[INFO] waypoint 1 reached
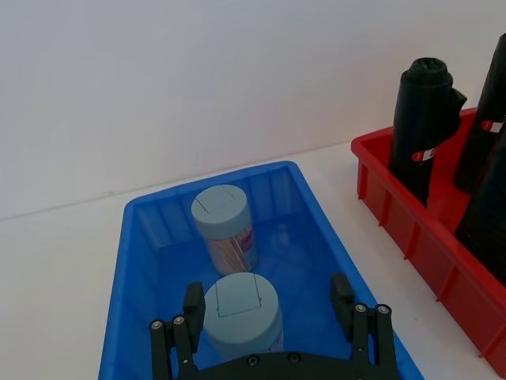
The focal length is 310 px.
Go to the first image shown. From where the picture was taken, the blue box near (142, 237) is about 289 millimetres away.
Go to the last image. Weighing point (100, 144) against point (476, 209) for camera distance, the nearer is point (476, 209).
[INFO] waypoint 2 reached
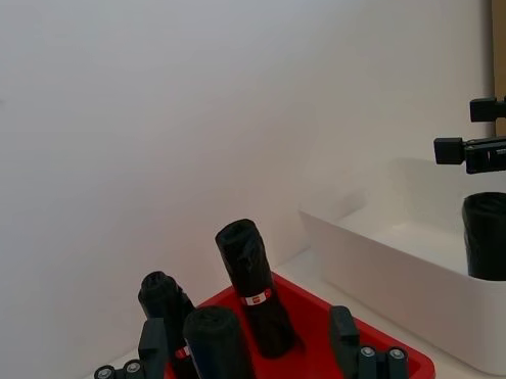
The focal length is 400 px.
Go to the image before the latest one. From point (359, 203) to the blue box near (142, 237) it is 238 millimetres.
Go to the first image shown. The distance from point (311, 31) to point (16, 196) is 416 millimetres.
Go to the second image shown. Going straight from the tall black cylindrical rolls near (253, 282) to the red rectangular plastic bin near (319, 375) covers 118 millimetres.
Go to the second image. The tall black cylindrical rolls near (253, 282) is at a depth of 402 millimetres.
